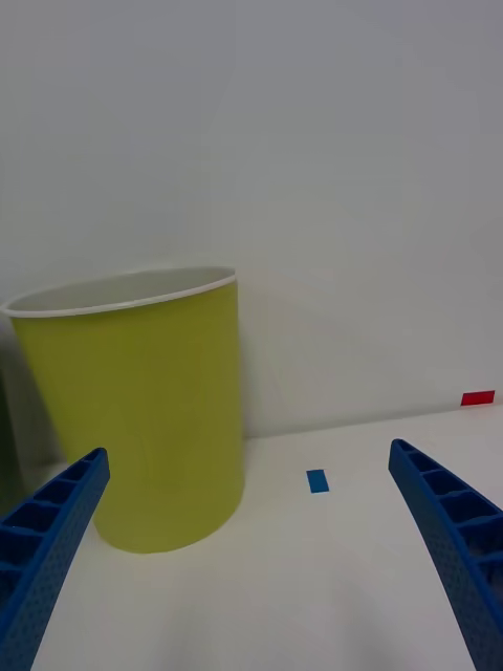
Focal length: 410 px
The depth of the spot at <42, 449> is 0.52 m.
Seen from the camera, the spot at <477, 356> lies further off than the spot at <92, 312> by about 0.25 m.
The photo places the spot at <162, 594> at a depth of 0.32 m.
For the spot at <73, 409> versus the spot at <446, 184>, the deeper object is the spot at <446, 184>.
The 3D distance between the spot at <39, 405> and the spot at <92, 312> comes to 0.29 m.
The Euclidean distance from the spot at <477, 356> to the spot at <73, 409> measures 0.48 m.
The spot at <39, 405> lies at roughly 0.51 m from the camera.
